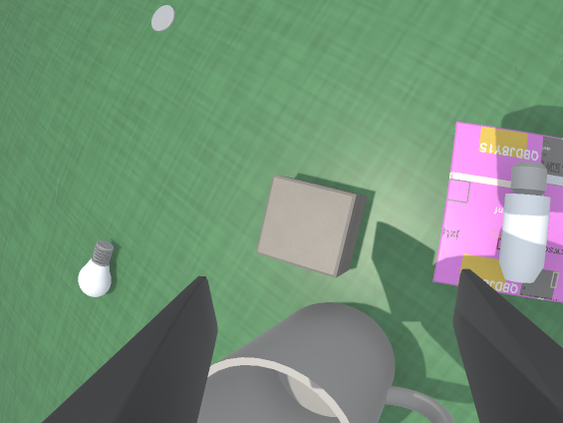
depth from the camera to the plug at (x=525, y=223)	14.4 centimetres
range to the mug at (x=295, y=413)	22.1 centimetres
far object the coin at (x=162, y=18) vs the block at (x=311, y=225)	the coin
